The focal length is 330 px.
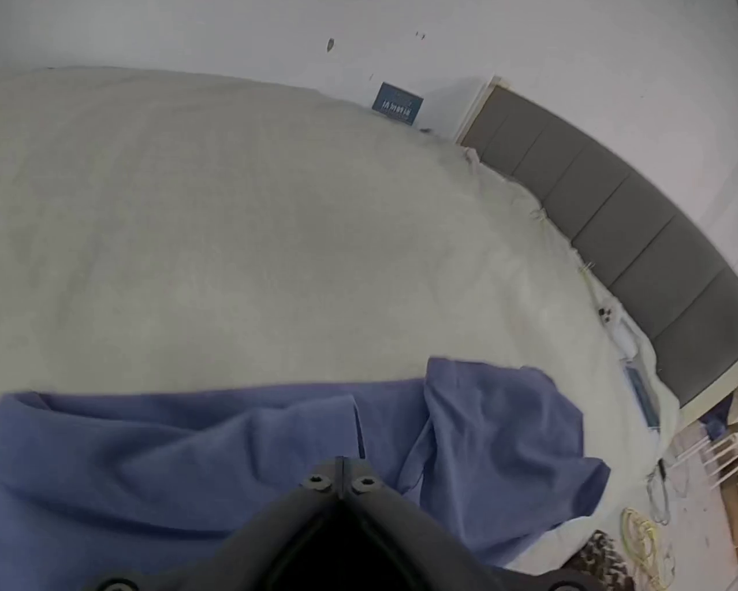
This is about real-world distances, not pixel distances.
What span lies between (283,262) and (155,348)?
14.1 centimetres

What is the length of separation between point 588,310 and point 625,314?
0.387ft

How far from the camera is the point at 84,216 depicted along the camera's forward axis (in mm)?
214

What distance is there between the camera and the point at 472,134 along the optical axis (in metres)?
1.098

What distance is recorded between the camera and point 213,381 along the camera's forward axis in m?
0.188

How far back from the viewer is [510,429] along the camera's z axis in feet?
0.737

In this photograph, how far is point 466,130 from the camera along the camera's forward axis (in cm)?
113.7

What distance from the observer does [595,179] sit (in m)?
0.696

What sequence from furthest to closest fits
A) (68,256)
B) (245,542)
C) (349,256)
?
(349,256)
(68,256)
(245,542)

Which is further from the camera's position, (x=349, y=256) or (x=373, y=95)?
(x=373, y=95)

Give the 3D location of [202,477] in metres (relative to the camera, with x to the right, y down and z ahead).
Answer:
(-0.079, 0.087, 0.127)

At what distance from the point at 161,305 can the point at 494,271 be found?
43.4 cm

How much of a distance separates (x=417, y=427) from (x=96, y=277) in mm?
260

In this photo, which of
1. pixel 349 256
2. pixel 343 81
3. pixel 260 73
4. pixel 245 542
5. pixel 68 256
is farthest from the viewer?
pixel 343 81

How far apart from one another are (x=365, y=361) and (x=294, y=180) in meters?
0.267

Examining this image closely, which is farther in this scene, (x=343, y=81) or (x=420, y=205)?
(x=343, y=81)

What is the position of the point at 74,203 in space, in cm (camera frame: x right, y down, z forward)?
(-27.5, -9.4, 21.7)

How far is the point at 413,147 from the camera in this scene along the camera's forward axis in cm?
79.7

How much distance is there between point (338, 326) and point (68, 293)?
8.53 inches

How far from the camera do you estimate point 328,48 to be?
0.860m

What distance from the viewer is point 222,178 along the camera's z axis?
1.112ft

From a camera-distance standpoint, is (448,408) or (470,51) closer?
(448,408)

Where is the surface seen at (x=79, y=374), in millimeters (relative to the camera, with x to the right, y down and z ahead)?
(-174, 45, 142)
